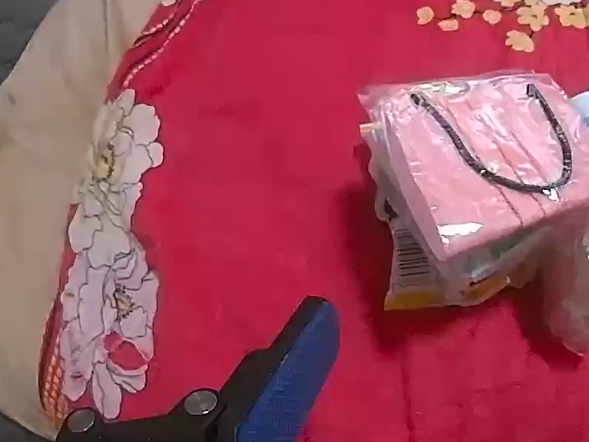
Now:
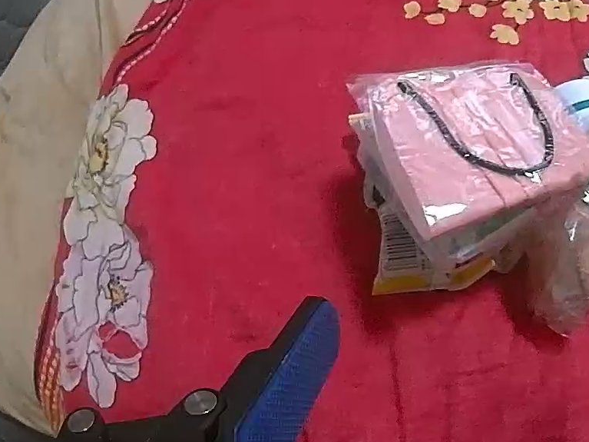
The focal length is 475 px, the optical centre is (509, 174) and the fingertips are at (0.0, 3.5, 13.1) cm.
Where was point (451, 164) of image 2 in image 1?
[467, 181]
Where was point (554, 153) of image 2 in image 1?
[573, 169]
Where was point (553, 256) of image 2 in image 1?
[569, 274]
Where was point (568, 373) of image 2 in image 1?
[583, 392]
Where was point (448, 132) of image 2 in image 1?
[463, 147]
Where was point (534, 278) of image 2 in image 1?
[550, 296]
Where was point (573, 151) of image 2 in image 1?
out of view
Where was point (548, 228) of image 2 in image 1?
[565, 245]
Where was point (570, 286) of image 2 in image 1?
[587, 305]
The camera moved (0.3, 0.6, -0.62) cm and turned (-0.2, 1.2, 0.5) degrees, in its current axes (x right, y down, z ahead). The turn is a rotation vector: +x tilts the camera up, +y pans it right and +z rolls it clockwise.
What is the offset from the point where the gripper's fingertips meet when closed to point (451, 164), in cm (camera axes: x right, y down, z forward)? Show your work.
In image 1: (467, 181)
Lens distortion: small
With the camera's turn undone = (467, 181) rotated by (0.2, -1.2, -0.5) degrees = (457, 180)
Shift in y = 180 - 164 = 16 px
Pixels from centre = 180 - 174 = 6 px
Depth = (focal length * move down - pixels from centre * move ahead) / shift = (475 * 0.6 - 6 * (-0.62)) / 16 = (285 - (-3.72)) / 16 = 288.72 / 16 = 18.0 cm
Right of the camera = (x - centre x) * depth / focal length = (451 - 509) * 18.0 / 475 = -2.2 cm
Down from the camera = (y - centre y) * depth / focal length = (164 - 174) * 18.0 / 475 = -0.4 cm
Offset = (right, down, depth) - fingertips = (-2.2, -0.4, 18.0) - (0.0, 3.5, 13.1) = (-2.2, -3.9, 4.9) cm
If I closed now, would that point be between the fingertips? no
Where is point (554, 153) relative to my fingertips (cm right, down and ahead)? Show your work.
In image 1: (573, 169)
Lens distortion: small
With the camera's turn undone = (573, 169) rotated by (0.2, -1.2, -0.5) degrees = (563, 167)
Shift in y = 167 - 153 = 14 px
Pixels from centre = 167 - 174 = -7 px
Depth = (focal length * move down - pixels from centre * move ahead) / shift = (475 * 0.6 - (-7) * (-0.62)) / 14 = (285 - 4.34) / 14 = 280.66 / 14 = 20.0 cm
Right of the camera = (x - centre x) * depth / focal length = (554 - 509) * 20.0 / 475 = 1.9 cm
Down from the camera = (y - centre y) * depth / focal length = (153 - 174) * 20.0 / 475 = -0.9 cm
Offset = (right, down, depth) - fingertips = (1.9, -0.9, 20.0) - (0.0, 3.5, 13.1) = (1.9, -4.4, 6.9) cm
If I closed now, would that point be between the fingertips? no
